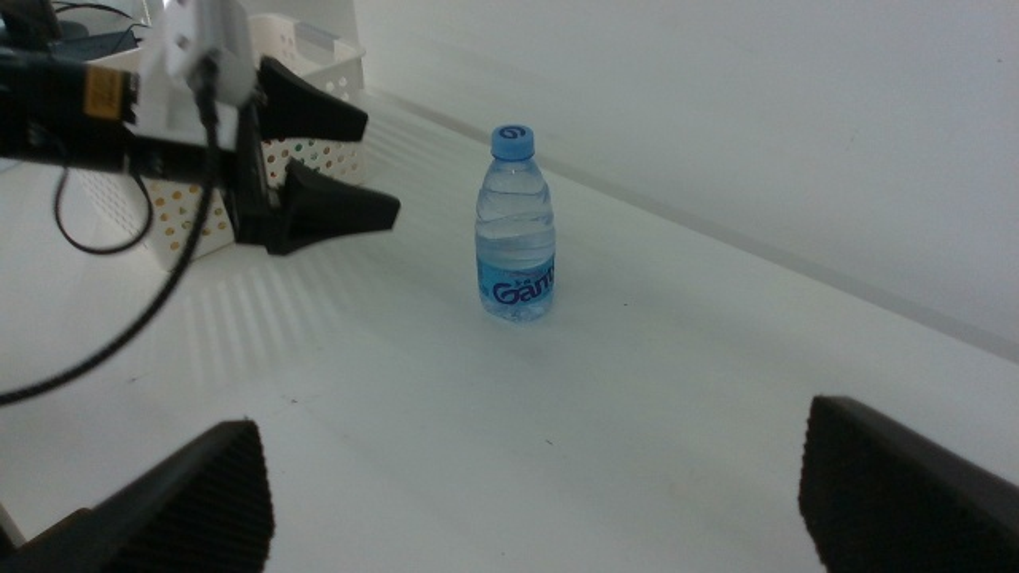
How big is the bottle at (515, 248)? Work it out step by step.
Physical span ≈ 16.2 cm
Edge pixels: (515, 126), (515, 320)
Span in pixels = 320 - 126 = 194 px
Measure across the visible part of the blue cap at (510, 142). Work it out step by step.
Physical span ≈ 2.9 cm
Edge pixels: (492, 142), (532, 142)
Span in pixels = 532 - 492 = 40 px
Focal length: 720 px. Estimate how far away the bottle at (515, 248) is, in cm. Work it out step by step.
Distance = focal length · physical span / span in pixels = 720 · 16.2 / 194 = 60.1 cm
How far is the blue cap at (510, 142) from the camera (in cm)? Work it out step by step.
Distance = focal length · physical span / span in pixels = 720 · 2.9 / 40 = 52.2 cm
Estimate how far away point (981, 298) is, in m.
0.607
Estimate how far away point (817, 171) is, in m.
0.650
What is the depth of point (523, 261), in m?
0.569
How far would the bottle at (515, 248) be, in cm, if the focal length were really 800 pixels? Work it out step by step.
Distance = focal length · physical span / span in pixels = 800 · 16.2 / 194 = 66.8 cm
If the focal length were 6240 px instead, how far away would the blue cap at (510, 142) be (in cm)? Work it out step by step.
Distance = focal length · physical span / span in pixels = 6240 · 2.9 / 40 = 452.4 cm
